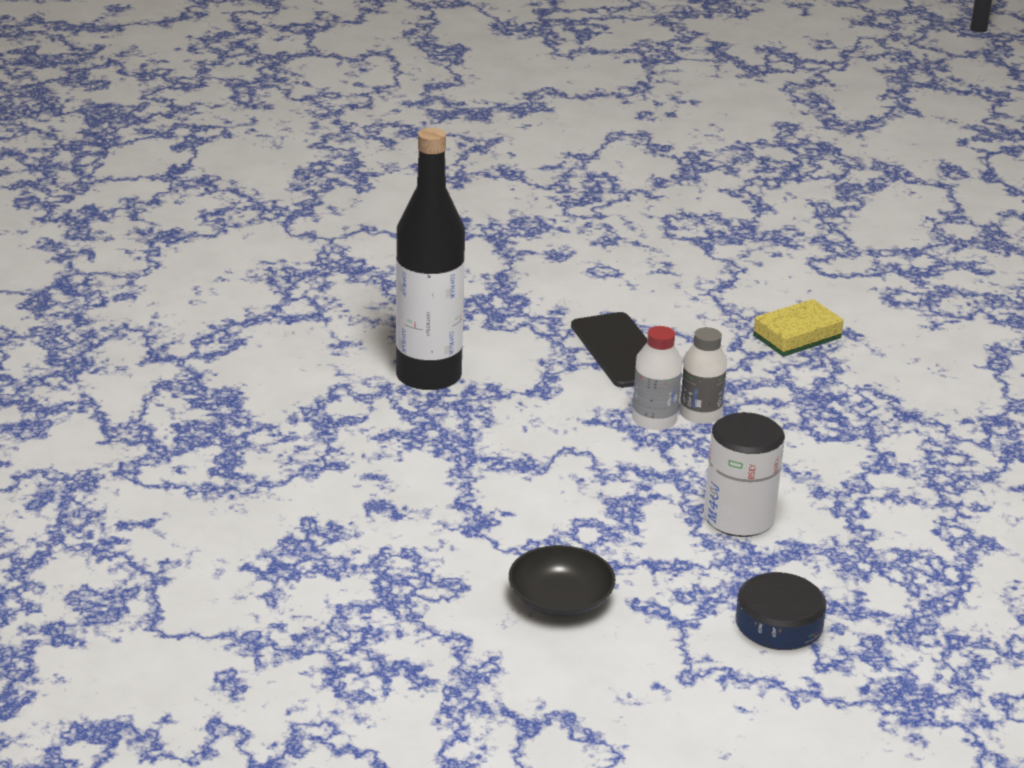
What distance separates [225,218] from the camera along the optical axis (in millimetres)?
2693

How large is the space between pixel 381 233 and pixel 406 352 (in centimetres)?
37.4

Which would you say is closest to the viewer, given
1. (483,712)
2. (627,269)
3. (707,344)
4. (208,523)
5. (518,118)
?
(483,712)

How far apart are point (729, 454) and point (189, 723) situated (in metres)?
0.600

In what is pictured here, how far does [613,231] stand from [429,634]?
86.6 centimetres

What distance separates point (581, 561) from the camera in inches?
81.15

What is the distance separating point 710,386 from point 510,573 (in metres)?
0.387

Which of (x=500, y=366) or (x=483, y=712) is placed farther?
(x=500, y=366)

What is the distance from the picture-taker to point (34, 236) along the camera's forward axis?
2.634 meters

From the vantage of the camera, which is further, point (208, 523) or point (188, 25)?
point (188, 25)

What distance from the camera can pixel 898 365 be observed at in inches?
95.76

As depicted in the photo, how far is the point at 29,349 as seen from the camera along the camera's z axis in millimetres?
2400

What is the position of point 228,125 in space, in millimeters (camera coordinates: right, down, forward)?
(-401, -365, 2934)

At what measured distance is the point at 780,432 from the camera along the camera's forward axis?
209.9 cm

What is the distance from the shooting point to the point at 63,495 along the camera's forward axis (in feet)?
7.069

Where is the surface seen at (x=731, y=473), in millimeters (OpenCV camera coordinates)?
(221, 90, 2090)

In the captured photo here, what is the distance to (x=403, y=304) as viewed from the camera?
90.88 inches
